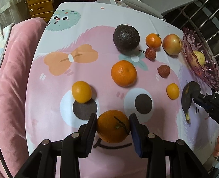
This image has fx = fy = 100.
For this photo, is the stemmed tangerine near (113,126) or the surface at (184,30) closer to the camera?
The stemmed tangerine near (113,126) is closer.
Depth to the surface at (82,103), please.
Around 0.166 m.
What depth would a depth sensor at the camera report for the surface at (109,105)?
I'd say 0.176 m.
